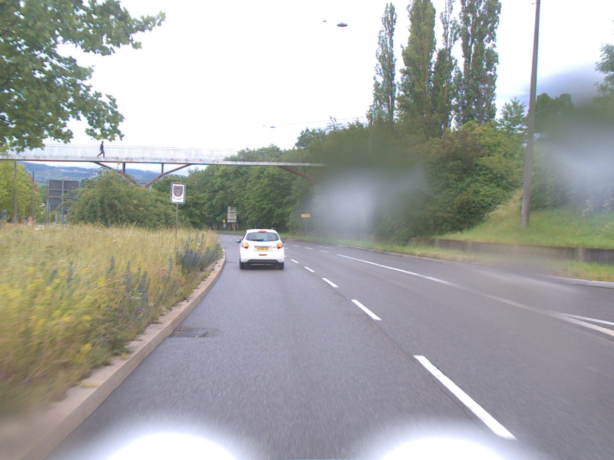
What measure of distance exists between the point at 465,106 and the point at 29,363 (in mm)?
66770

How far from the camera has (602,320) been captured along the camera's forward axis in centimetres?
1090

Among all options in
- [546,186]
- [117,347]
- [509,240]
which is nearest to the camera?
[117,347]

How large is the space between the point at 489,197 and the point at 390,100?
4395 centimetres

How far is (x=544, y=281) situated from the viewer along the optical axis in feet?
62.5

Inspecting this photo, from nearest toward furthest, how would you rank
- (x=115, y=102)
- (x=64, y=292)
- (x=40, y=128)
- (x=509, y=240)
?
(x=64, y=292)
(x=40, y=128)
(x=115, y=102)
(x=509, y=240)

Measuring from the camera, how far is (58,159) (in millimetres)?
63318

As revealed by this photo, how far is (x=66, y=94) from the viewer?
12645mm

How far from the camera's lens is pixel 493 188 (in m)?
38.0

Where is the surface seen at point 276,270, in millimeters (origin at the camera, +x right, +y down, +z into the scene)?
(-1133, 1452, 23599)

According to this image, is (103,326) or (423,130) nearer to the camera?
(103,326)

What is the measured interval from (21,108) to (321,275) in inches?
427

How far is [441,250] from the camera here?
107 feet

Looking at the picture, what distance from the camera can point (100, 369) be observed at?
6.13 metres

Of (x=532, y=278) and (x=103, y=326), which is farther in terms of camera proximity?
(x=532, y=278)

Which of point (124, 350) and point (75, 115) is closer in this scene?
point (124, 350)

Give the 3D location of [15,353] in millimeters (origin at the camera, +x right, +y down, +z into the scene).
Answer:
(-2364, 953, 5096)

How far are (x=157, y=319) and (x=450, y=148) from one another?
3449 cm

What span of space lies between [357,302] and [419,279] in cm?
676

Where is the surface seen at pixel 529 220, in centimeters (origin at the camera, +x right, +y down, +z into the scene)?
(1069, -44, 3031)

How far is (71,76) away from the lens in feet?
36.3

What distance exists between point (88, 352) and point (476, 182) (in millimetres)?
35207

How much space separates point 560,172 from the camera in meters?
30.5
